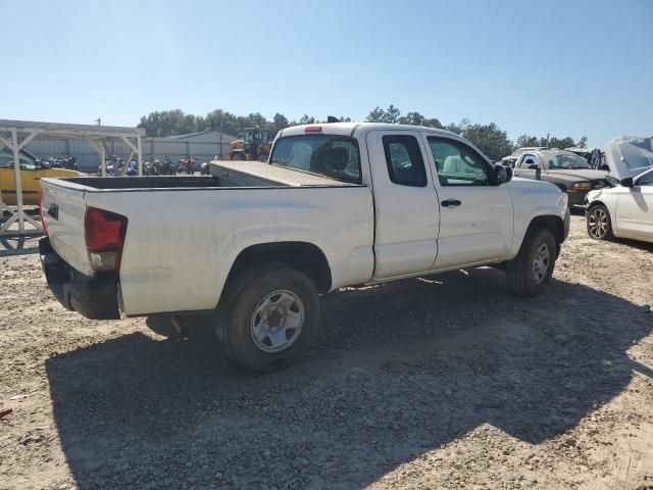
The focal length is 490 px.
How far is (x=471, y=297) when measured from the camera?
6270 millimetres

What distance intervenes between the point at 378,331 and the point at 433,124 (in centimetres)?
4597

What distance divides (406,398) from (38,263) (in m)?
6.47

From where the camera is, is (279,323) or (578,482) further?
(279,323)

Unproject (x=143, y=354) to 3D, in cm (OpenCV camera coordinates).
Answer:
(-163, 98, 439)

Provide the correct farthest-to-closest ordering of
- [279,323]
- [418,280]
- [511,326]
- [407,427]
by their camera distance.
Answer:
[418,280], [511,326], [279,323], [407,427]

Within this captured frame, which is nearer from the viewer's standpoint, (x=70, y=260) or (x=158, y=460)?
(x=158, y=460)

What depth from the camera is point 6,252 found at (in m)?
8.44

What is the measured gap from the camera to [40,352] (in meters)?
4.37

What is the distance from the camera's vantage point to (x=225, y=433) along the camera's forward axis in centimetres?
321

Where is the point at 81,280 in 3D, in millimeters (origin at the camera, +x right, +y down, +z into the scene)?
(-1728, 248, 3475)

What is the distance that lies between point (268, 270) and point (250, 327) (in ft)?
1.51

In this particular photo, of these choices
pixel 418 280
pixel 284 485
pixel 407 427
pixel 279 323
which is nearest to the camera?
pixel 284 485

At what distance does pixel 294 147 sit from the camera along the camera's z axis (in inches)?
217

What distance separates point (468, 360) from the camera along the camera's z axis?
174 inches

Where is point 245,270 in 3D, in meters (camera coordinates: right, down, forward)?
(-0.63, 0.19, 3.83)

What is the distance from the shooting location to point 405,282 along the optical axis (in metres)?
6.89

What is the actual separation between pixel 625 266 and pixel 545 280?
2683mm

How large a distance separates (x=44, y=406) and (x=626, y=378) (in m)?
4.57

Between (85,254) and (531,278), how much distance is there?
198 inches

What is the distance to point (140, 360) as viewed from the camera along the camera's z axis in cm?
427

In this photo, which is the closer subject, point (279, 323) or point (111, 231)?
point (111, 231)

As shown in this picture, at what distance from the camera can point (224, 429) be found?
10.7 ft
